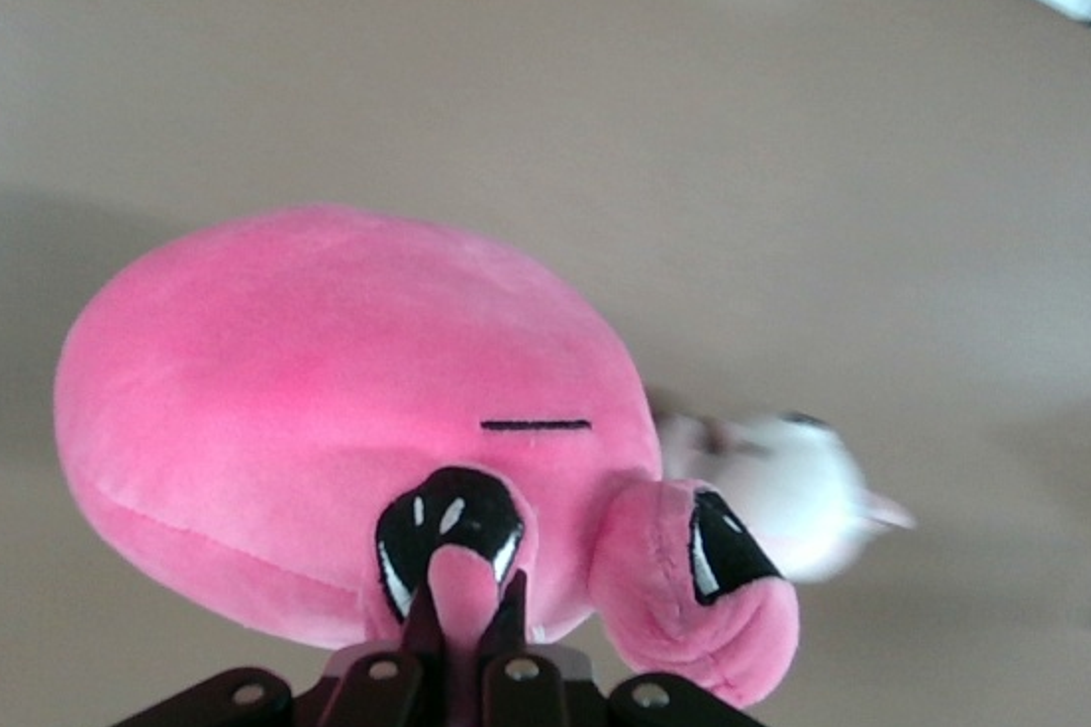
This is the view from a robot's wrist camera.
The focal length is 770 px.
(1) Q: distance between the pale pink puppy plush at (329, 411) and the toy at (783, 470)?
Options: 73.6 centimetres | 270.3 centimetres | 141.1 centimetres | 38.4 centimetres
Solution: 38.4 centimetres
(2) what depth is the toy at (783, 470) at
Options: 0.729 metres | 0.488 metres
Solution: 0.488 metres
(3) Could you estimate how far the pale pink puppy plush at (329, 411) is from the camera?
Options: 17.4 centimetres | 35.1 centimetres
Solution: 17.4 centimetres
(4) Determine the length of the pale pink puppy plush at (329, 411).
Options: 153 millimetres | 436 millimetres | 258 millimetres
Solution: 153 millimetres
